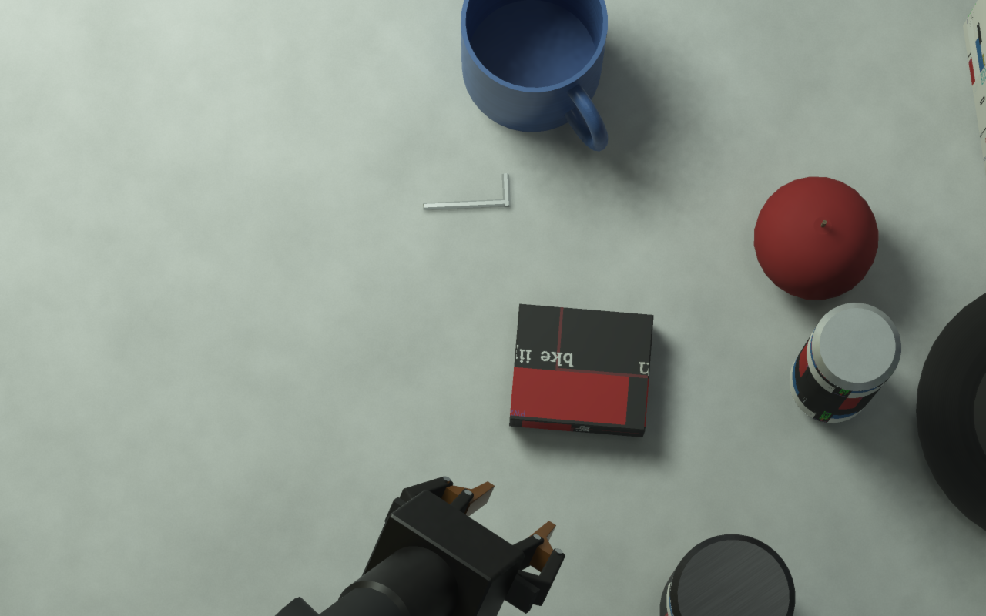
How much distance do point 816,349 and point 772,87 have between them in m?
0.238

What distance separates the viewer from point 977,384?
181.8 cm

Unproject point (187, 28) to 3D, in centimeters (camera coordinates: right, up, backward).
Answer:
(-19.9, 18.2, -186.6)

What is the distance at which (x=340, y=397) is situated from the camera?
5.970 feet

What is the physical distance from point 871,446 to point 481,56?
0.355 meters

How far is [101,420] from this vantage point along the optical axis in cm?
181.6

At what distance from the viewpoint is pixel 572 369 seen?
5.888ft

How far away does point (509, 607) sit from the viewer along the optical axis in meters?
1.795

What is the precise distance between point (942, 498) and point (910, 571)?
0.051 metres

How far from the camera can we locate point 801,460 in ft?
5.949

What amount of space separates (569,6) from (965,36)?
0.848 feet

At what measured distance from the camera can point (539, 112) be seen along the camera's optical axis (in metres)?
1.806

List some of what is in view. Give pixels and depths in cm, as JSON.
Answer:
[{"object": "can", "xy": [845, 362], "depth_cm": 168.9}, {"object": "mug", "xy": [536, 60], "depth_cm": 185.8}]

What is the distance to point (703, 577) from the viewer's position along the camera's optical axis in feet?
5.540

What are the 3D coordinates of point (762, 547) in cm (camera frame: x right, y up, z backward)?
(16.0, -14.1, -169.3)
